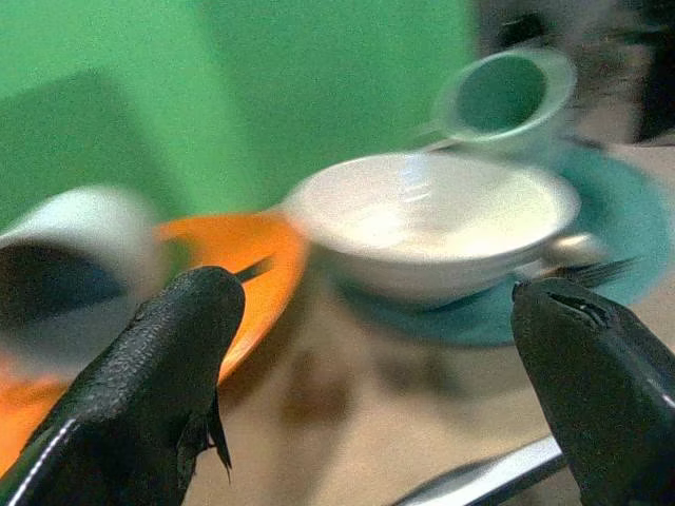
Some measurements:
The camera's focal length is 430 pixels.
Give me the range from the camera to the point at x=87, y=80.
341 mm
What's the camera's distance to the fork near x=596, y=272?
240 mm
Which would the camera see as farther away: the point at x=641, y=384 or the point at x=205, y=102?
The point at x=205, y=102
